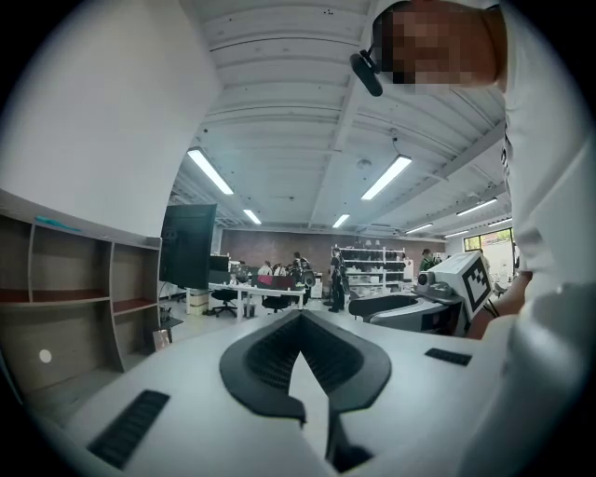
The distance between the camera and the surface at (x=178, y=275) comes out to three feet.
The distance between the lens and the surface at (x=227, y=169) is eight feet.
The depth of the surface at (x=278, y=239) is fifteen feet.
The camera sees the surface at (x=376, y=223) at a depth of fourteen feet.
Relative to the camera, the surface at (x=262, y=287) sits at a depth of eight feet.
